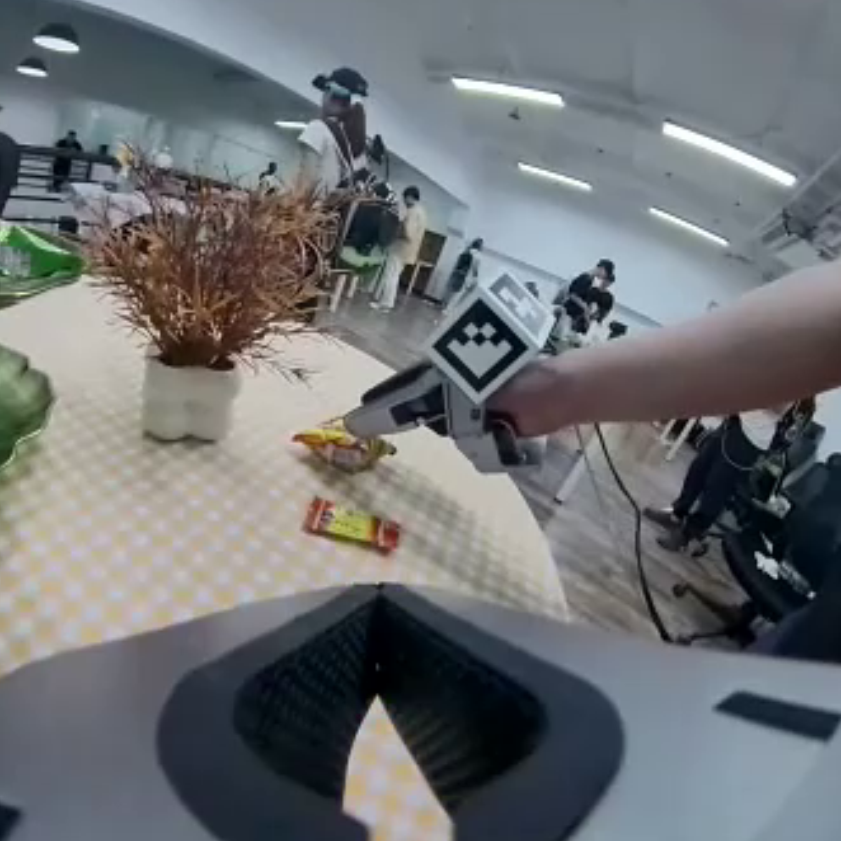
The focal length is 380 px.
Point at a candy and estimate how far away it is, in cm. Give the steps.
Pixel: (329, 519)
Edge pixels: (307, 512), (396, 542)
Apparent size = √((396 - 307)² + (542 - 512)²) = 94 px
Real size ≈ 8.3 cm
Distance = focal length · real size / apparent size = 380 · 8.3 / 94 = 33.6 cm
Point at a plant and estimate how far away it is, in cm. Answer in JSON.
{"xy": [214, 275], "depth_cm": 25.7}
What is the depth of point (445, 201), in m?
5.339
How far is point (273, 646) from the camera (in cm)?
6.8
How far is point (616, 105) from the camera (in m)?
3.178
